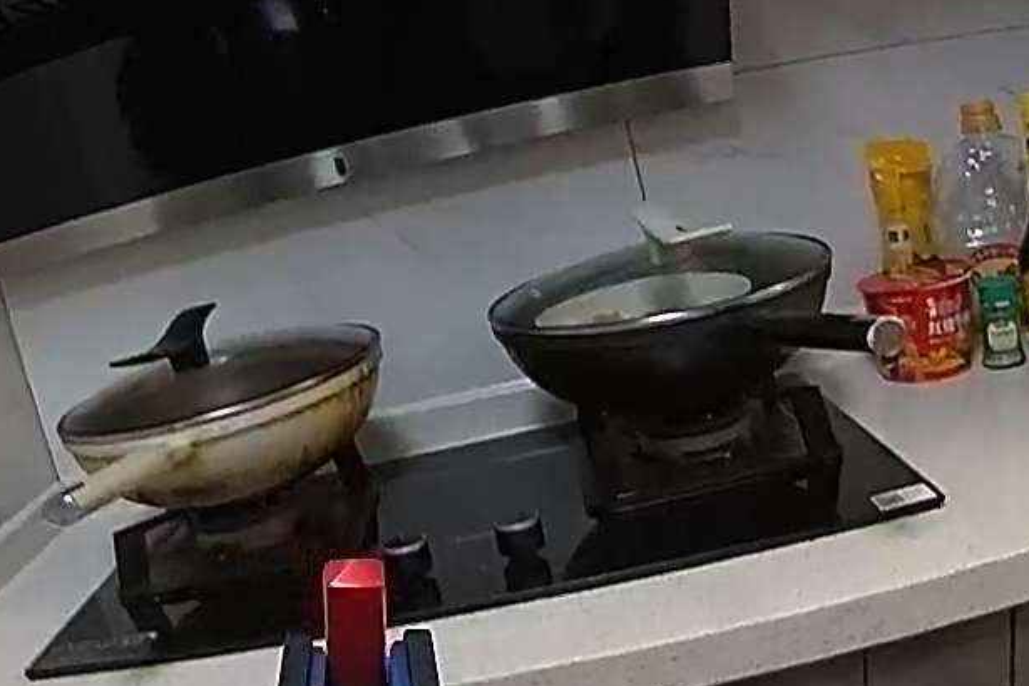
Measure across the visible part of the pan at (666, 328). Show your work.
True size ≈ 17.4 cm
Edge pixels: (658, 218), (724, 410)
Size in the image = √((724 − 658)² + (410 − 218)²) = 203 px
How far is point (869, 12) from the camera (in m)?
1.057
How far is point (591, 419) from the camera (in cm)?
101.9
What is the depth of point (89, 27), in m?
0.968
